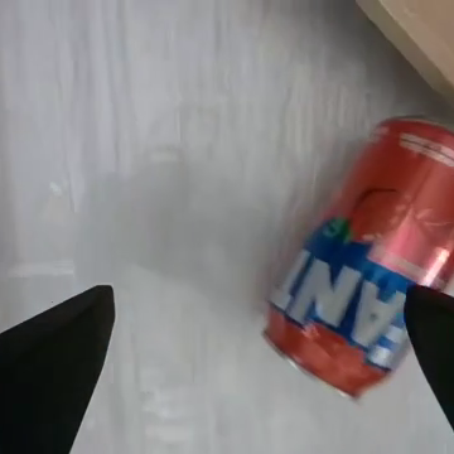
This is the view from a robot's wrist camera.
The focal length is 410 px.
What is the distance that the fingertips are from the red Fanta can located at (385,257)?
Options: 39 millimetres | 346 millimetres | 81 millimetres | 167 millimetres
81 millimetres
